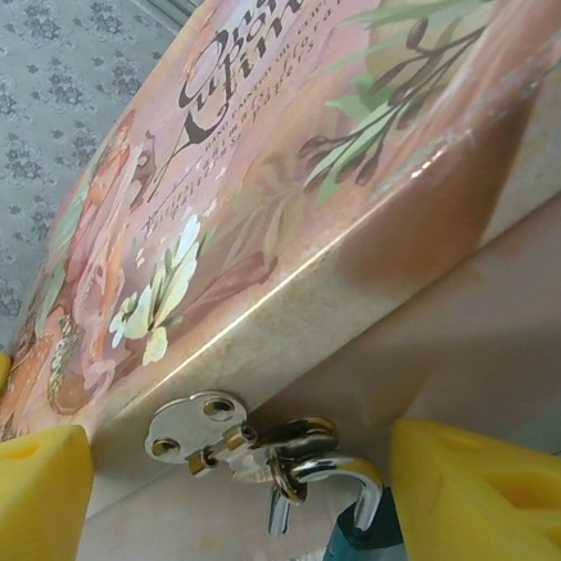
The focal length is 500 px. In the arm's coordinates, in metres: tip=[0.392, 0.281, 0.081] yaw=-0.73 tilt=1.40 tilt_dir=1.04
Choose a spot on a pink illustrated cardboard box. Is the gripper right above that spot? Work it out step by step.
Pink illustrated cardboard box: at (334, 114)
Going straight down, the gripper lands at: (238, 445)
Offset right in the picture ~ 0.052 m
Offset up in the picture ~ 0.025 m
Picture right, in the arm's axes = (cos(yaw), sin(yaw)) = (cos(-0.73), sin(-0.73)) = (0.745, -0.667)
Picture up, in the arm's axes = (-sin(yaw), cos(yaw)) = (0.667, 0.745)
Move = offset right * picture right + offset up * picture up = 0.052 * (0.745, -0.667) + 0.025 * (0.667, 0.745) = (0.055, -0.016) m
Target = tip + move = (0.392, 0.281) + (0.055, -0.016) = (0.447, 0.265) m
Length of the move = sqrt(0.055**2 + (-0.016)**2) = 0.057 m
Lined up (within 0.02 m)? 0.057 >= 0.02, so no
